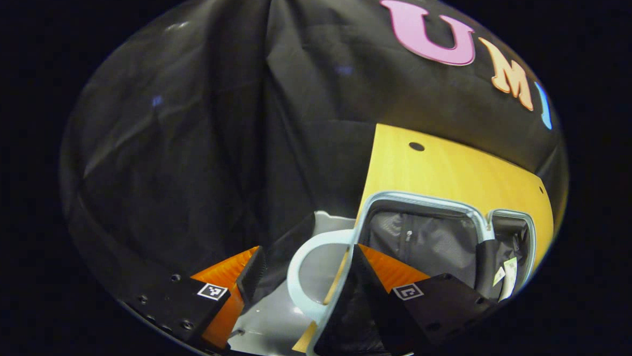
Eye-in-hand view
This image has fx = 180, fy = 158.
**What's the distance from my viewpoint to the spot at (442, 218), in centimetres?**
21.9

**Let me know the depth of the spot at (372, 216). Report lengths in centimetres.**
24.5

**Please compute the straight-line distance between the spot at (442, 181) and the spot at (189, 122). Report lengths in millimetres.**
588

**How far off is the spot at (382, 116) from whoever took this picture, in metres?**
0.554

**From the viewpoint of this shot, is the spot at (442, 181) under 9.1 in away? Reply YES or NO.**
NO.

